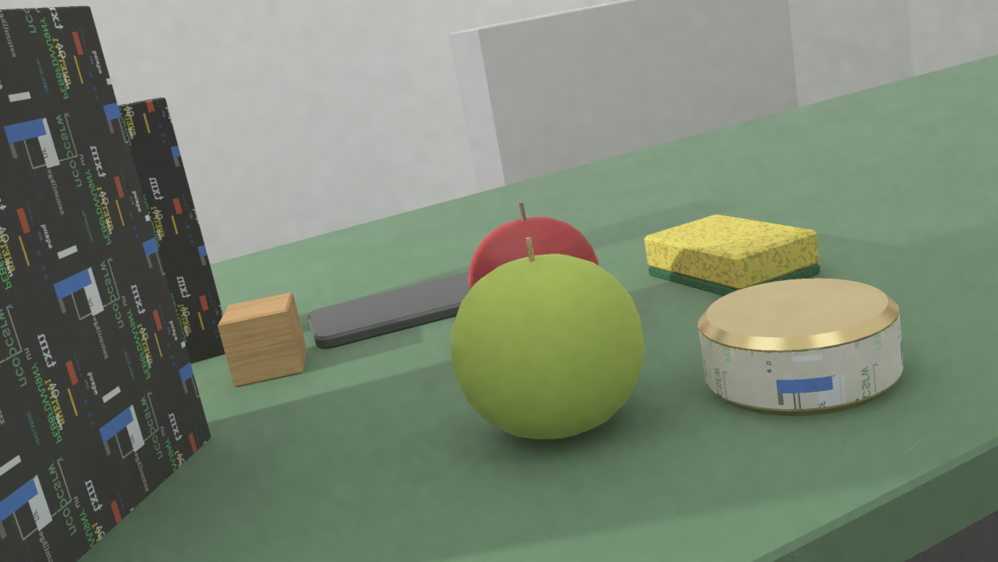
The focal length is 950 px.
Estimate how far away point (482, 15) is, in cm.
283.5
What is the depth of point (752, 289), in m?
0.45
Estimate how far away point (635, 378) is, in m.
0.40
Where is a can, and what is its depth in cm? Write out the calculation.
Position in the image: (801, 346)
Edge pixels: (702, 355), (901, 339)
Size in pixels = sqrt((901 - 702)^2 + (355 - 339)^2) = 200 px
Actual size ≈ 8.1 cm
Distance from the camera = focal length * actual size / size in pixels = 950 * 8.1 / 200 = 38.5 cm
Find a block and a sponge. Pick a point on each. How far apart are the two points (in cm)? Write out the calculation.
Block: at (263, 339), depth ≈ 55.0 cm
Sponge: at (731, 254), depth ≈ 54.2 cm
Gap across the image ≈ 27.4 cm
Depth gap = 55.0 - 54.2 = 0.8 cm
Distance = sqrt(gap across the image^2 + depth gap^2) = sqrt(27.4^2 + 0.8^2) = 27.4 cm
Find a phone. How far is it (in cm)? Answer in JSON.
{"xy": [388, 311], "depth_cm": 62.2}
